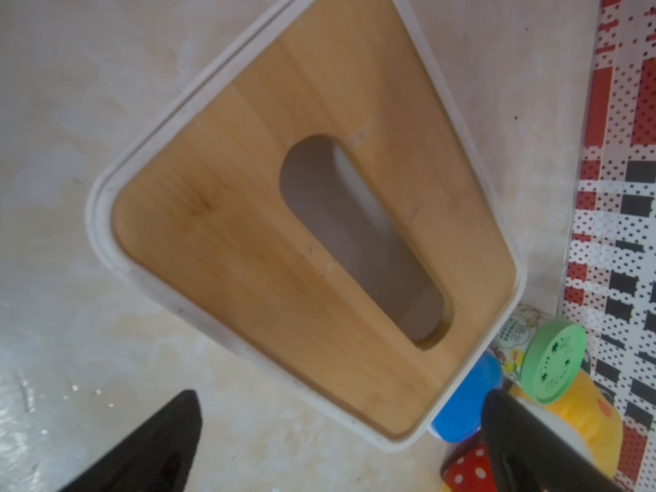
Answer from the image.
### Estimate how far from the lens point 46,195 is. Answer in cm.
I'd say 12.4 centimeters.

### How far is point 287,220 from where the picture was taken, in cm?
10.4 centimeters.

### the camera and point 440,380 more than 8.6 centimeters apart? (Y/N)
Y

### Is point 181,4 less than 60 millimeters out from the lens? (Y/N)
N

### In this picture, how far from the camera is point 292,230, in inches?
It's roughly 4.2 inches from the lens.

